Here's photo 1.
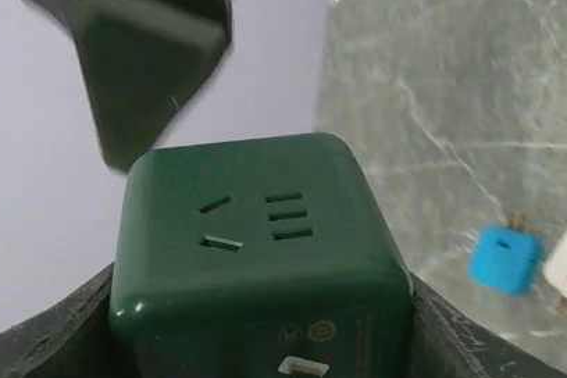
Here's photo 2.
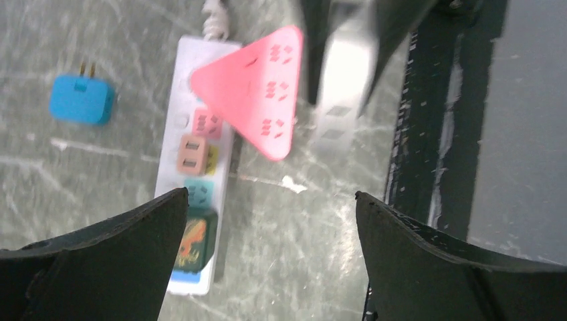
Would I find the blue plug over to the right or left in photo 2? left
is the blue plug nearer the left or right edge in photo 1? right
